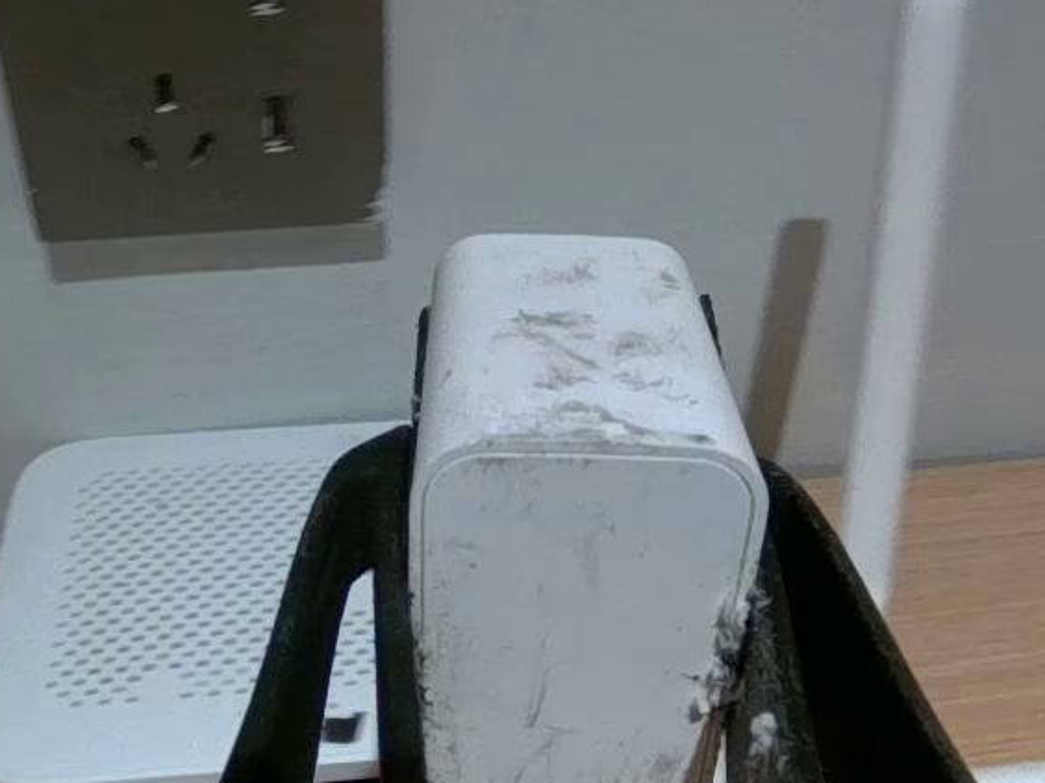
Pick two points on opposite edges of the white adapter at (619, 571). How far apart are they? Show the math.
Actual size ≈ 2.9 cm
Edge pixels: (412, 571), (755, 571)
Size in pixels = 755 - 412 = 343 px
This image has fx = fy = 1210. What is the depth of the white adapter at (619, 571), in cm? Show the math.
Depth = focal length · actual size / size in pixels = 1210 · 2.9 / 343 = 10.2 cm
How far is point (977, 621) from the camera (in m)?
0.357
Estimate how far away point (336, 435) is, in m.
0.337
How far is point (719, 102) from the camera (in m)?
0.299
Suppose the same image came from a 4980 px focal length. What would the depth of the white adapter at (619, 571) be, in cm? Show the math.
Depth = focal length · actual size / size in pixels = 4980 · 2.9 / 343 = 42.1 cm
